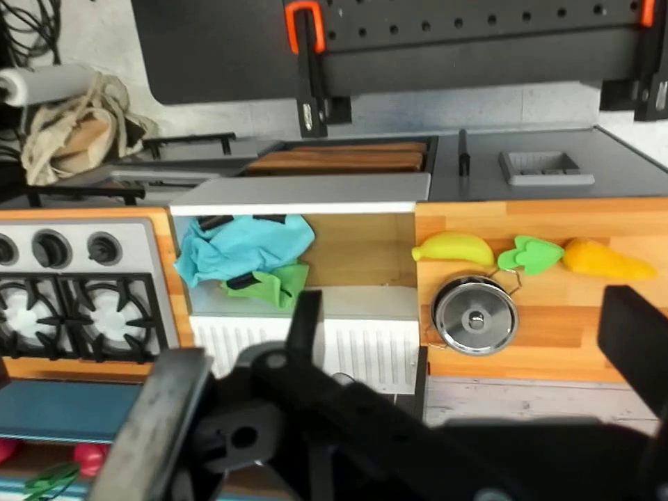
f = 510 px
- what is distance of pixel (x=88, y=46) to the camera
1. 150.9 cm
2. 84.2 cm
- 1
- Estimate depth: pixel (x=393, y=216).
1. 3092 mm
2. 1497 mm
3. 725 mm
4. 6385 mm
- 3
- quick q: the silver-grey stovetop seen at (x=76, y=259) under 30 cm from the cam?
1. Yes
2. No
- 2
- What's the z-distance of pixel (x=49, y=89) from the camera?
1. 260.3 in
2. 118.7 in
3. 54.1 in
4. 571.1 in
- 3
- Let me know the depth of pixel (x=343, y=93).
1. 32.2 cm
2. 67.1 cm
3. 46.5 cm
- 3
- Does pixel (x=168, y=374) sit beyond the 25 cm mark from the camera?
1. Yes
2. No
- 2
